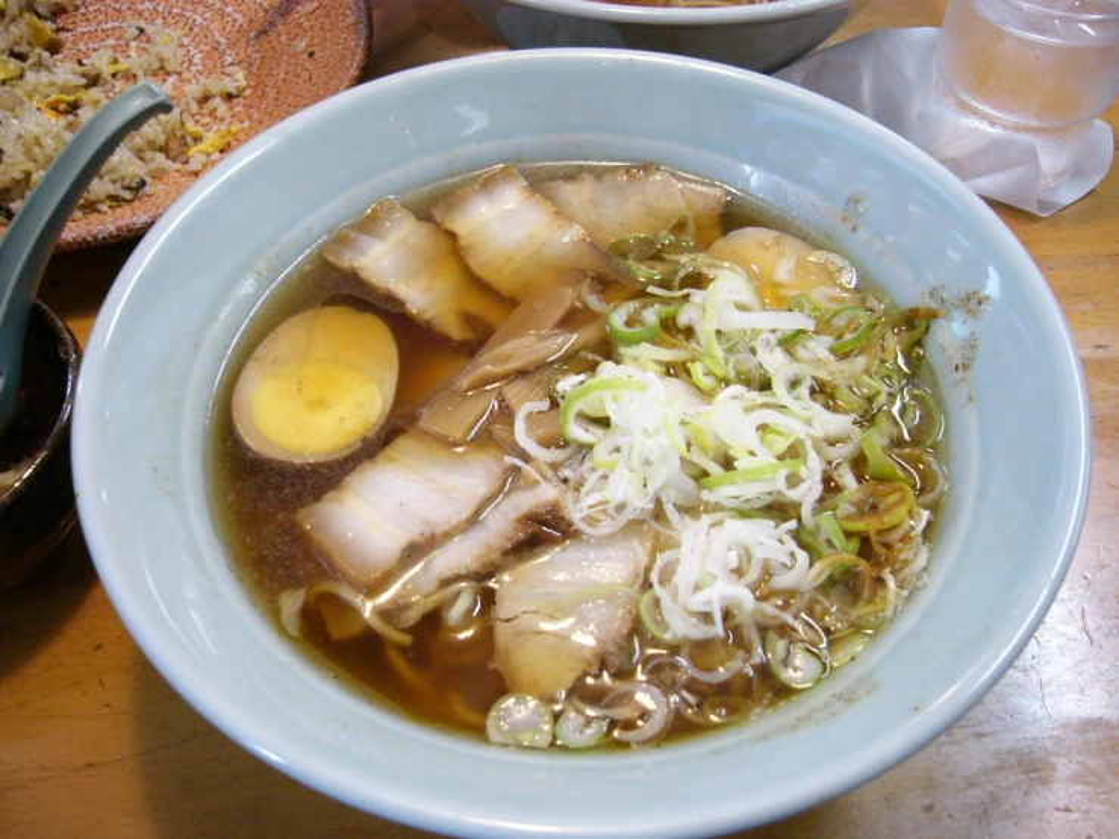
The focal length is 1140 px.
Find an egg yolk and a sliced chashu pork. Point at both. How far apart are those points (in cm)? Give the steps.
Egg yolk: pixel (317, 406), depth ≈ 29.1 cm
Sliced chashu pork: pixel (403, 503), depth ≈ 27.1 cm
Gap across the image ≈ 3.4 cm
Depth gap = 29.1 − 27.1 = 2.0 cm
Total distance = √(gap across the image² + depth gap²) = √(3.4² + 2.0²) = 3.9 cm
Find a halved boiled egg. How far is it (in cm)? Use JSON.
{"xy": [317, 385], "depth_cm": 29.3}
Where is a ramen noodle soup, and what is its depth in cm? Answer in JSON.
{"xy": [580, 456], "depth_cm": 27.4}
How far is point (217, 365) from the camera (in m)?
0.28
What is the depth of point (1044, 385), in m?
0.25
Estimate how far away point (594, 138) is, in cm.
32.8
